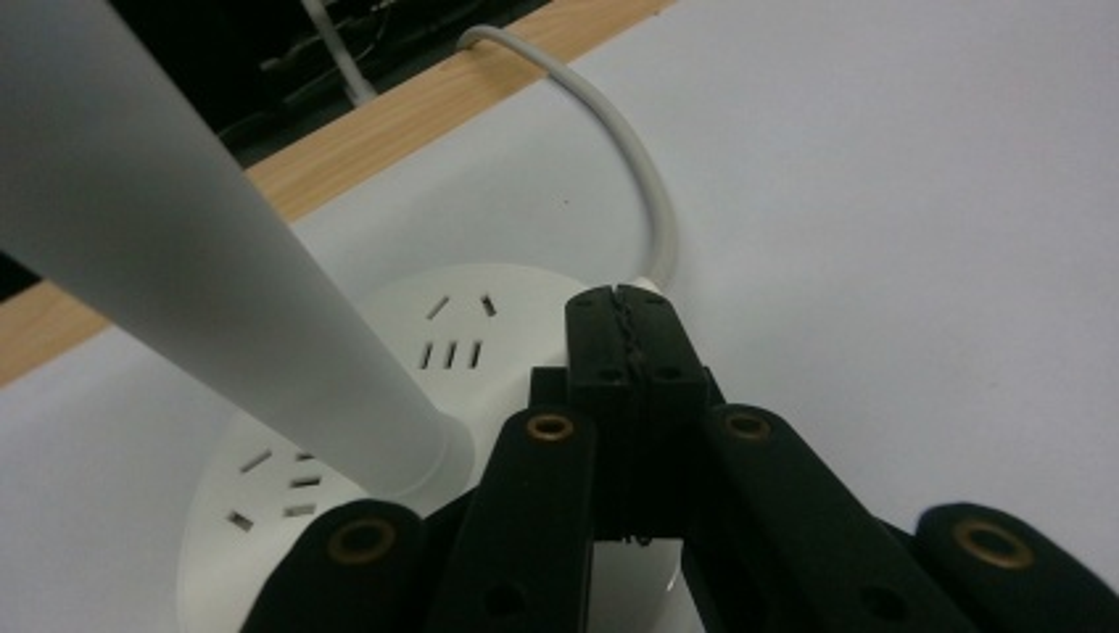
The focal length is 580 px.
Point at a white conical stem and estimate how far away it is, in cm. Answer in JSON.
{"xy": [138, 217], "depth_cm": 5.7}
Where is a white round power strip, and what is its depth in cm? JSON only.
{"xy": [468, 320], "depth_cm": 14.2}
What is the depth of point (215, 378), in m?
0.075
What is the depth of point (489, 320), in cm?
14.0
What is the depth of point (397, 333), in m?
0.145
